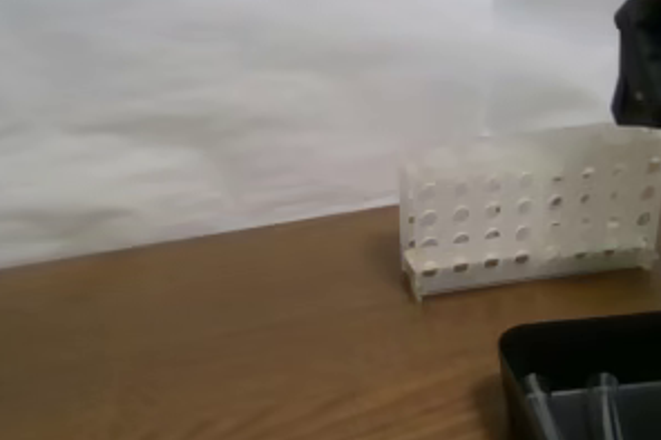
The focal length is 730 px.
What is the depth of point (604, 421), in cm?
38.1
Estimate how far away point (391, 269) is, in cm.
55.7
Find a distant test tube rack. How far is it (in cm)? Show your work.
Location: (537, 222)
Opposite edges: (526, 132), (545, 278)
Span in the image = √((545 - 526)² + (278 - 132)²) = 147 px
Physical span ≈ 10.4 cm
Depth = focal length · physical span / span in the image = 730 · 10.4 / 147 = 51.6 cm
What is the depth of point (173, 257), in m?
0.602
